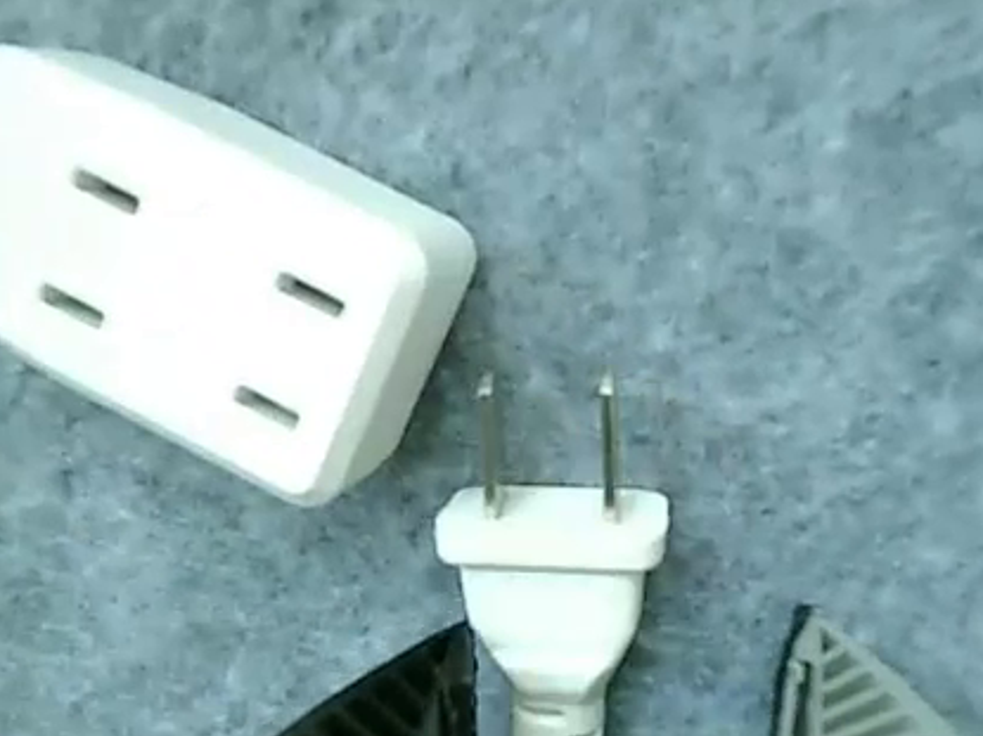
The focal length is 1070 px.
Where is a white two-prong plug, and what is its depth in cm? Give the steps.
Position in the image: (555, 559)
Opposite edges: (439, 555), (639, 611)
Size in the image = sqrt((639 - 439)**2 + (611 - 555)**2) = 208 px
Physical size ~ 2.3 cm
Distance = focal length * physical size / size in the image = 1070 * 2.3 / 208 = 11.8 cm
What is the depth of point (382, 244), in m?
0.098
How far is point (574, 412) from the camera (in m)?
0.119
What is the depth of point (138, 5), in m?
0.113
